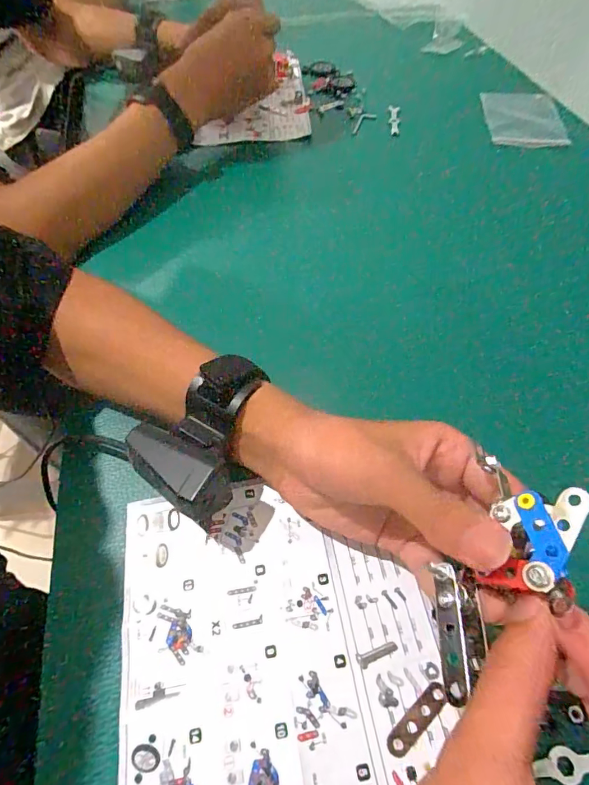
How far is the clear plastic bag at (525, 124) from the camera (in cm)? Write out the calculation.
Edge pixels: (485, 121), (563, 122)
Actual span ≈ 9.8 cm
Span in pixels = √((563 - 485)² + (122 - 121)²) = 78 px
Focal length ≈ 430 px
Distance from the camera = focal length · actual span / span in pixels = 430 · 9.8 / 78 = 54.0 cm
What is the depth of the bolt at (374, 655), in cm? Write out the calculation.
Edge pixels: (358, 663), (397, 647)
Actual span ≈ 2.2 cm
Span in pixels = √((397 - 358)² + (663 - 647)²) = 42 px
Distance from the camera = focal length · actual span / span in pixels = 430 · 2.2 / 42 = 22.5 cm
